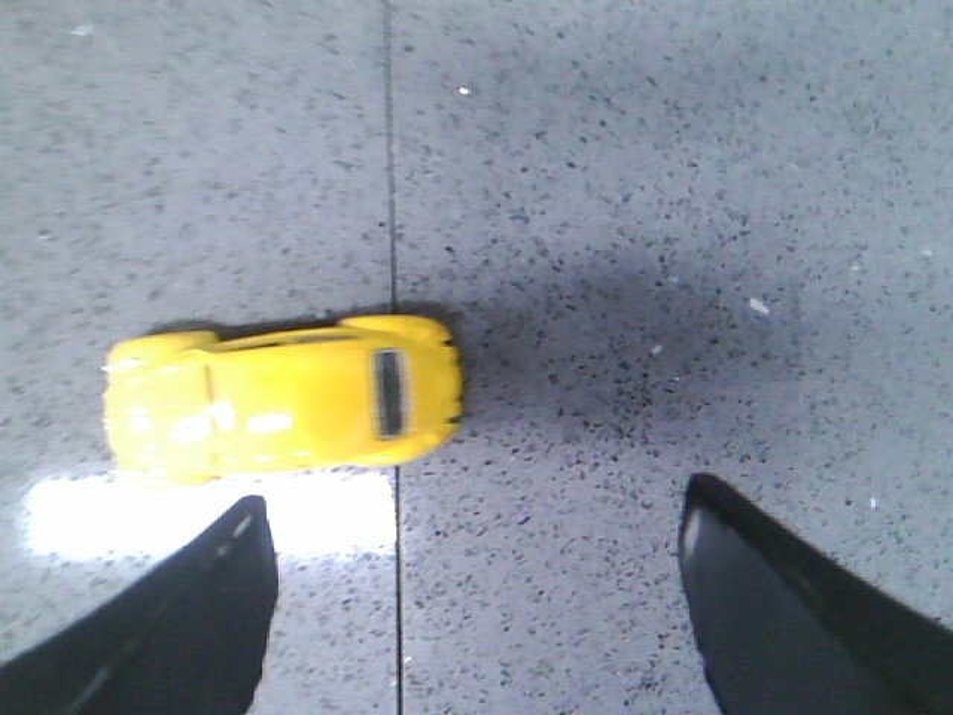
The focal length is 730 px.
(1) How long is the beetle at its longest point?
a: 3.7 cm b: 10.2 cm c: 6.2 cm d: 2.2 cm
Solution: b: 10.2 cm
(2) what is distance of the beetle to the camera
a: 20.2 cm b: 14.3 cm c: 10.1 cm
Solution: a: 20.2 cm
